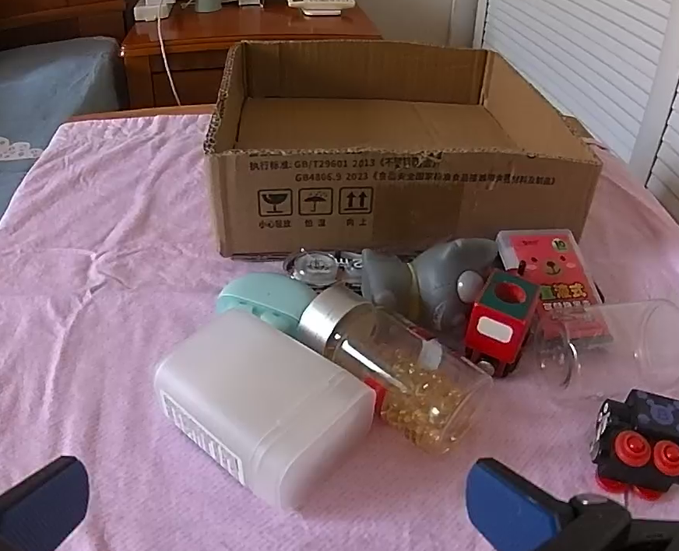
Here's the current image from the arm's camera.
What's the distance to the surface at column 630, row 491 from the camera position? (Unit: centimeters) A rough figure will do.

25 centimeters.

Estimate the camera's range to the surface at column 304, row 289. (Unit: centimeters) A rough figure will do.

32 centimeters.

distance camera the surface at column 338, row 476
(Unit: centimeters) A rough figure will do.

25 centimeters.

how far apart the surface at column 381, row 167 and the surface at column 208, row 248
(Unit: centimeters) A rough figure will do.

13 centimeters.

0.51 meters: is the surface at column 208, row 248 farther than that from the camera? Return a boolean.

False

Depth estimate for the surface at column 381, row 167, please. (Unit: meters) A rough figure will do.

0.33 meters.

